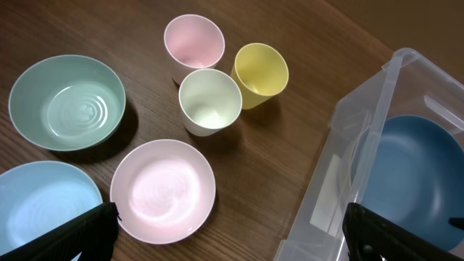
Query: Which half of a non-mirrored copy of this photo contains the part of the blue bowl at 48,191, right or left?
Result: left
Query: If the gripper slid straight sideways into the yellow plastic cup, which side of the yellow plastic cup, as the camera sees it, would not take the hit, left or right?
Result: right
Query: Does the part of the blue bowl at 48,191 fall inside the left half of the frame?
Result: yes
